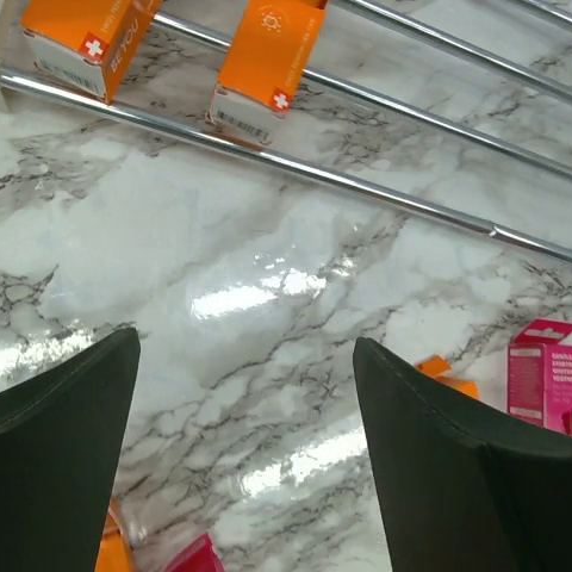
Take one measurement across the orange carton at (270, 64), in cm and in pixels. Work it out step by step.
Real span ≈ 3.5 cm
Endpoints: (230, 49), (301, 76)
Span in pixels = √((301 - 230)² + (76 - 49)²) = 76 px
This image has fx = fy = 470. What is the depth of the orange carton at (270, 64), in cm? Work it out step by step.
Distance from the camera = focal length · real span / span in pixels = 470 · 3.5 / 76 = 21.6 cm
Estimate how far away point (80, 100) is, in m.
0.23
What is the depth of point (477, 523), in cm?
6.9
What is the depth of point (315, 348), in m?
0.28
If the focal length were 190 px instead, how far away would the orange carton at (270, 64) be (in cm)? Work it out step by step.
Distance from the camera = focal length · real span / span in pixels = 190 · 3.5 / 76 = 8.8 cm
